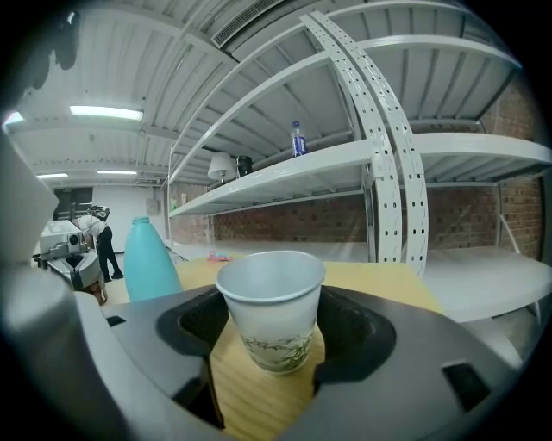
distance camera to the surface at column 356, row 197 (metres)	0.79
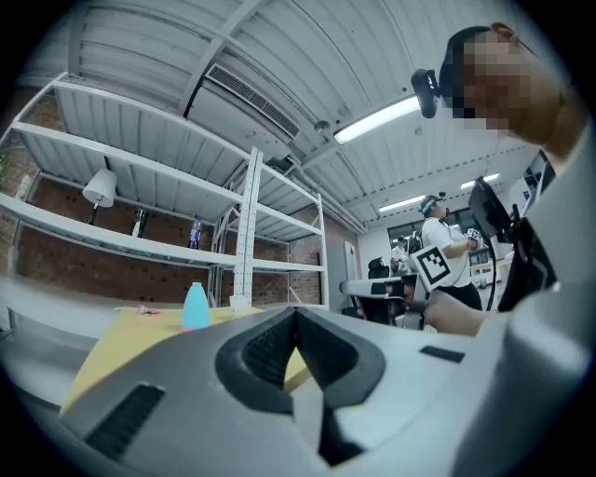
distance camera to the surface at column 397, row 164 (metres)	2.25
